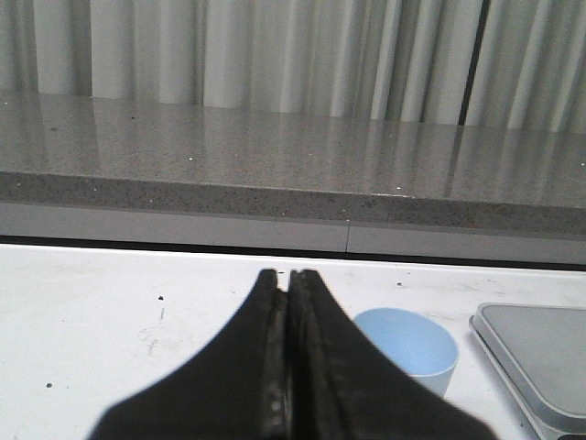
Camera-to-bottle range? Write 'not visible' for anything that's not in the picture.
not visible
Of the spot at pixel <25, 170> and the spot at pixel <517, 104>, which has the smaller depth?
The spot at pixel <25, 170>.
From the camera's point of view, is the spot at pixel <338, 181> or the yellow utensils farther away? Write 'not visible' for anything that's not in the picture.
not visible
